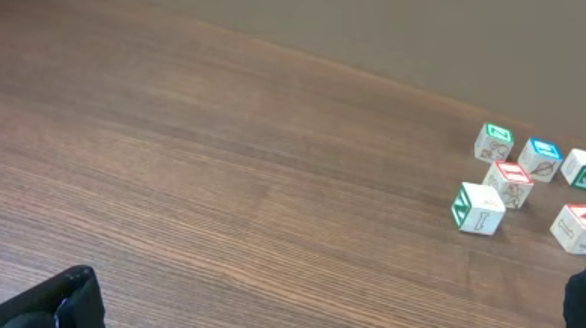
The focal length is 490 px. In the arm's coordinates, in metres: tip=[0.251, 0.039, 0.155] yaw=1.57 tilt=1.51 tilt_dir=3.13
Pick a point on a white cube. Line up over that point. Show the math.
White cube: at (580, 229)
Going straight down, the gripper lands: below the picture
Gap right in the picture ≈ 0.244 m
Gap up in the picture ≈ 0.242 m
Picture right, in the arm's axes = (cos(yaw), sin(yaw)) = (cos(1.57), sin(1.57)) = (0.001, 1.000)
Picture up, in the arm's axes = (-sin(yaw), cos(yaw)) = (-1.000, 0.001)
Move = gap right · picture right + gap up · picture up = 0.244 · (0.001, 1.000) + 0.242 · (-1.000, 0.001) = (-0.242, 0.244) m
Goal = tip + move = (0.251, 0.039) + (-0.242, 0.244) = (0.009, 0.283) m
Length of the move = √((-0.242)² + 0.244²) = 0.344 m
Lined up to begin with (within 0.02 m)? 0.344 ≥ 0.02, so no
